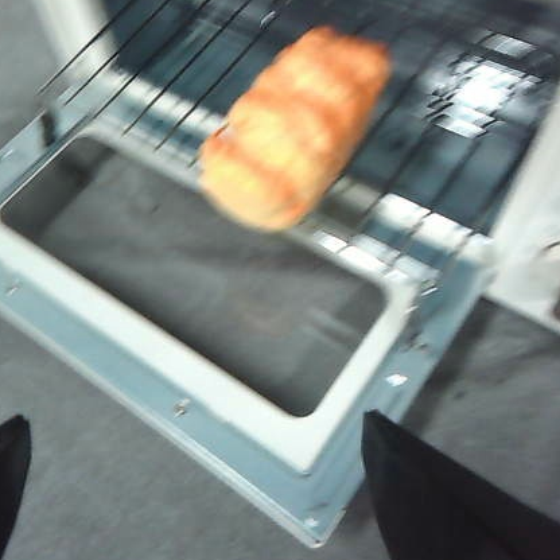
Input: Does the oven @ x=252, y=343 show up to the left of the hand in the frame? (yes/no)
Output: no
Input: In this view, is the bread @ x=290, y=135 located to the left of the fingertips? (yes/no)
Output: no
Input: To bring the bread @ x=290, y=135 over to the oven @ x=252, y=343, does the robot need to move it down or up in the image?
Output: down
